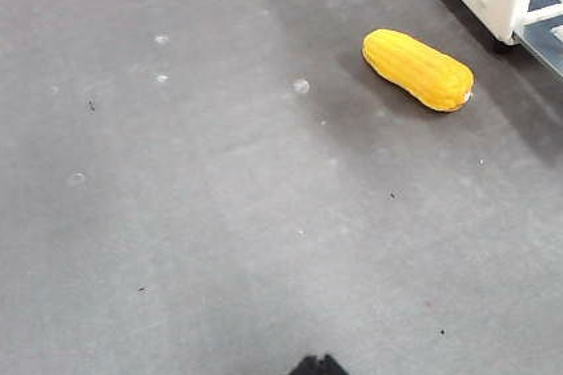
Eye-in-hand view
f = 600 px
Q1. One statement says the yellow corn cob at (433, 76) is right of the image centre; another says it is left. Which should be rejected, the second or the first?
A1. The second.

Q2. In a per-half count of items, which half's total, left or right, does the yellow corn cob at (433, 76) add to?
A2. Right.

